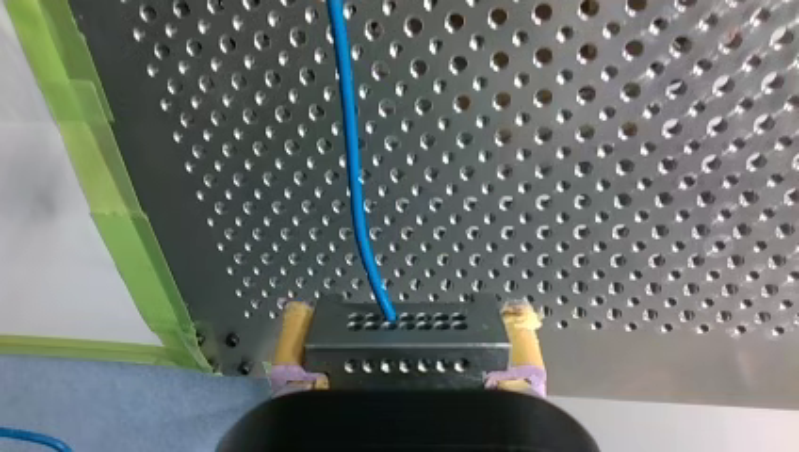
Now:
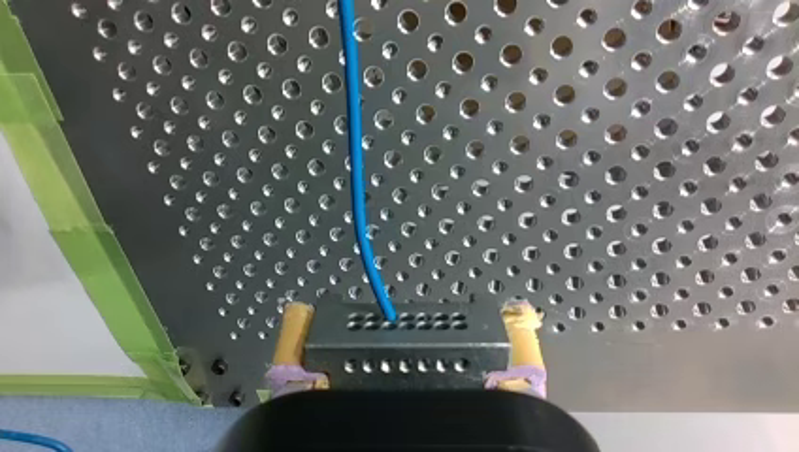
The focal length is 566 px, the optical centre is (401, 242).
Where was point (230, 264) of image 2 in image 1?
[250, 252]
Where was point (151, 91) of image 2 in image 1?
[195, 104]
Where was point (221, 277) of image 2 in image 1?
[240, 263]
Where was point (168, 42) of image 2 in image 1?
[214, 66]
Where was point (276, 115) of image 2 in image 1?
[301, 132]
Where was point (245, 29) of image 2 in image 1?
[282, 61]
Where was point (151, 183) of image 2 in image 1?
[187, 180]
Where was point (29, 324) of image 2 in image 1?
[60, 294]
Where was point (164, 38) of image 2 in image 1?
[211, 62]
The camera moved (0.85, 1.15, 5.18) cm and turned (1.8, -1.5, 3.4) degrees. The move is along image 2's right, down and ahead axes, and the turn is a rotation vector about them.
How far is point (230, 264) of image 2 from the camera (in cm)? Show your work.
In image 1: (250, 252)
Lens distortion: small
With the camera's turn undone = (250, 252) rotated by (-1.8, 1.5, -3.4) degrees = (267, 278)
Parallax in x = 267 - 230 = 37 px
Pixels from centre = 267 - 401 = -134 px
Depth = (focal length × move right - pixels from centre × move ahead) / parallax = (566 × 0.85 - (-134) × 5.18) / 37 = (481.1 - (-694.12)) / 37 = 1175.22 / 37 = 31.8 cm
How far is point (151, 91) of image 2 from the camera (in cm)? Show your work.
In image 1: (195, 104)
Lens distortion: small
With the camera's turn undone = (195, 104) rotated by (-1.8, 1.5, -3.4) degrees = (206, 136)
Parallax in x = 206 - 151 = 55 px
Pixels from centre = 206 - 401 = -195 px
Depth = (focal length × move right - pixels from centre × move ahead) / parallax = (566 × 0.85 - (-195) × 5.18) / 55 = (481.1 - (-1010.1)) / 55 = 1491.2 / 55 = 27.1 cm
